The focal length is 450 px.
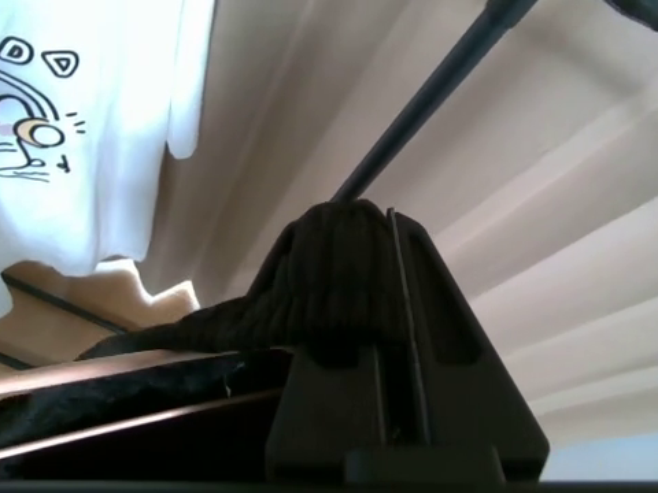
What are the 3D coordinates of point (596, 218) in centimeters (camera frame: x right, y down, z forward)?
(37.2, -3.9, 59.8)

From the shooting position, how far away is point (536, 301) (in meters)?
0.788

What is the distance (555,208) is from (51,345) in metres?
1.094

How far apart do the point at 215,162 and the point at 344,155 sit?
0.871 feet

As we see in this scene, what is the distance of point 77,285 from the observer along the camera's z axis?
1126 millimetres

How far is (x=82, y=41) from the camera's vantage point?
443 millimetres

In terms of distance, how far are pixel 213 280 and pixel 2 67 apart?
0.711 m

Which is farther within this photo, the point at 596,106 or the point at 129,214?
the point at 129,214

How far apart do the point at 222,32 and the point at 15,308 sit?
884 millimetres

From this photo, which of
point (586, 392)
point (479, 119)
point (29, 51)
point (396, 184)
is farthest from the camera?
point (586, 392)

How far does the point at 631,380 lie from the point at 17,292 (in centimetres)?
137.7

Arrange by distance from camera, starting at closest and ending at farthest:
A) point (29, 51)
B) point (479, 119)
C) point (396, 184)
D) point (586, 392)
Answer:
point (29, 51) < point (479, 119) < point (396, 184) < point (586, 392)

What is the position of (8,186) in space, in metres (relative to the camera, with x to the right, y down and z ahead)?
(-0.432, -0.081, 0.607)

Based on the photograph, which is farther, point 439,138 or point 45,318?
point 45,318

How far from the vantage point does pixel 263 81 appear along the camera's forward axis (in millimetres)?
663

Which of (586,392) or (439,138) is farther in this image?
(586,392)

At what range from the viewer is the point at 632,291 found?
686 mm

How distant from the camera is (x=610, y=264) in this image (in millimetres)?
659

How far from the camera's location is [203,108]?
633 millimetres

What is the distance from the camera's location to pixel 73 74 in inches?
18.34

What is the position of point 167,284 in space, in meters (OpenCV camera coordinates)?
(-0.416, 0.097, 1.164)

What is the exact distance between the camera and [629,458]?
998 millimetres

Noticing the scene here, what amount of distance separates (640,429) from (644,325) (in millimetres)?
431
